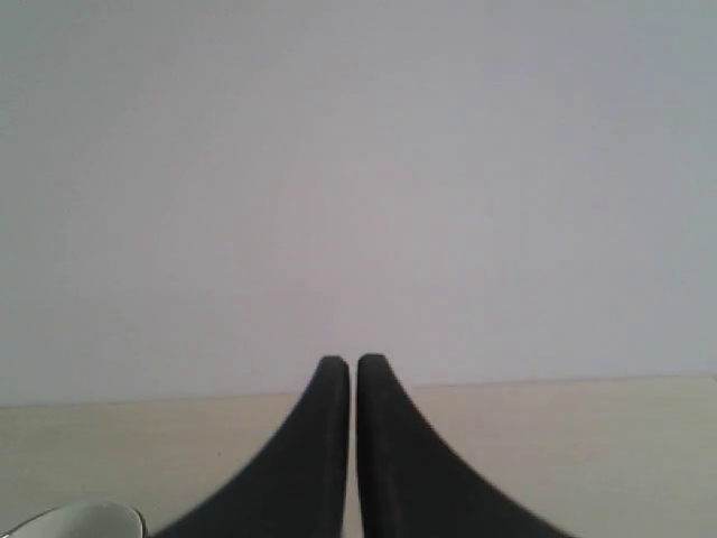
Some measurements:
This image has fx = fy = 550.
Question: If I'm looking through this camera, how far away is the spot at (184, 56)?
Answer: The range from the camera to the spot at (184, 56) is 0.631 metres.

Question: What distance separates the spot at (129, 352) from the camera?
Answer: The camera sees the spot at (129, 352) at a depth of 0.773 metres.

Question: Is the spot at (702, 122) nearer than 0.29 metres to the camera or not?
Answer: No.

